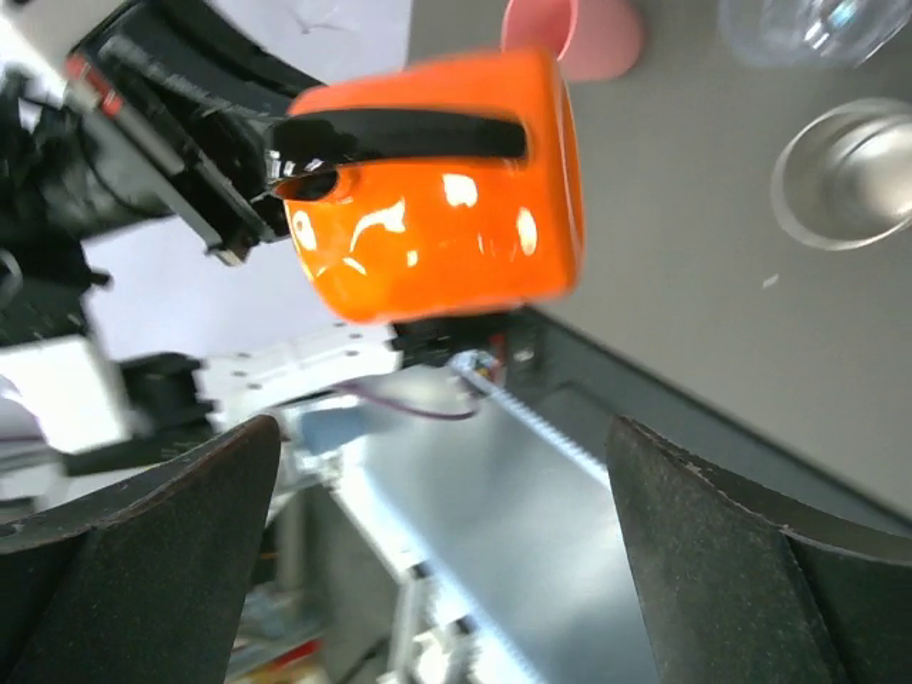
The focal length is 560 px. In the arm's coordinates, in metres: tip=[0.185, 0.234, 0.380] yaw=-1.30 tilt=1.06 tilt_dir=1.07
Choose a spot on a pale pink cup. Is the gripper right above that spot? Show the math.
Pale pink cup: at (596, 36)
Where the gripper would land: (878, 306)
Gap right in the image ≈ -0.187 m
Gap up in the image ≈ 0.193 m
Image right, in the arm's axes = (cos(yaw), sin(yaw)) = (cos(-1.30), sin(-1.30)) = (0.267, -0.964)
Image up, in the arm's axes = (-sin(yaw), cos(yaw)) = (0.964, 0.267)
Move = gap right × image right + gap up × image up = -0.187 × (0.267, -0.964) + 0.193 × (0.964, 0.267) = (0.136, 0.232) m
Goal = tip + move = (0.185, 0.234) + (0.136, 0.232) = (0.321, 0.466) m
Length of the move = √(0.136² + 0.232²) = 0.269 m
Lined up (within 0.02 m)? 0.269 ≥ 0.02, so no
